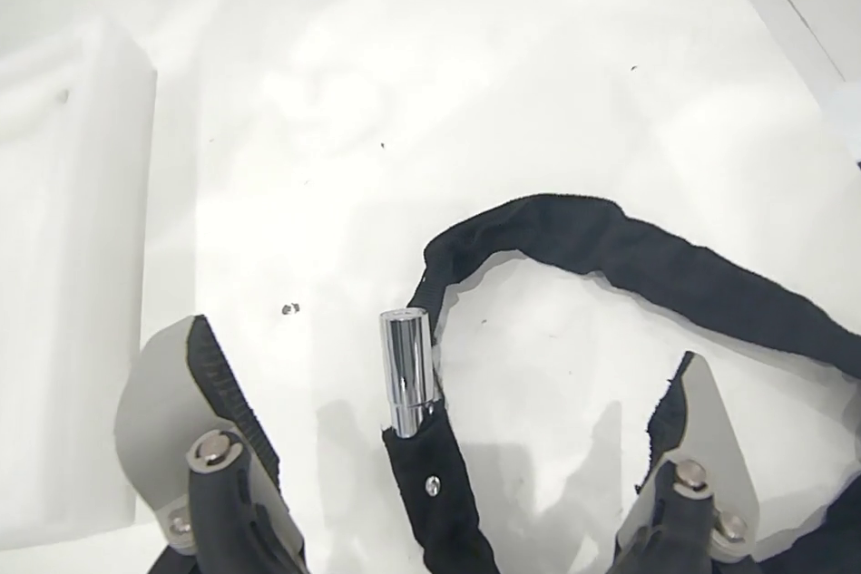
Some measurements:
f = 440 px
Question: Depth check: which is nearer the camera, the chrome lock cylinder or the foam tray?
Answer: the chrome lock cylinder

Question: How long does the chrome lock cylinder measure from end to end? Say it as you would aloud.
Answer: two inches

